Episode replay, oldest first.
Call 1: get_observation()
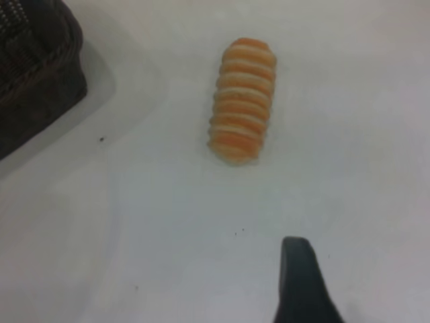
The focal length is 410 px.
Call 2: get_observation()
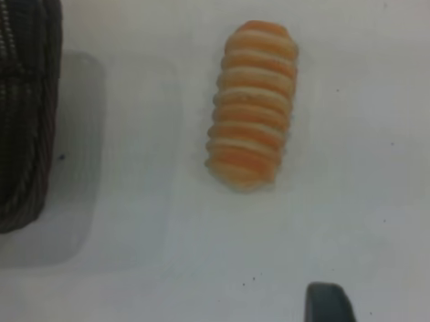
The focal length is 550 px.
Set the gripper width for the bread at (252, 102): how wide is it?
0.062m
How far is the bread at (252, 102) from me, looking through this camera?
0.427m
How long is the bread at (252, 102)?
0.144m
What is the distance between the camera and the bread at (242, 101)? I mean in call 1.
0.424m
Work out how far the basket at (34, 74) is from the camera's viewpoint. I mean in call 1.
0.399m
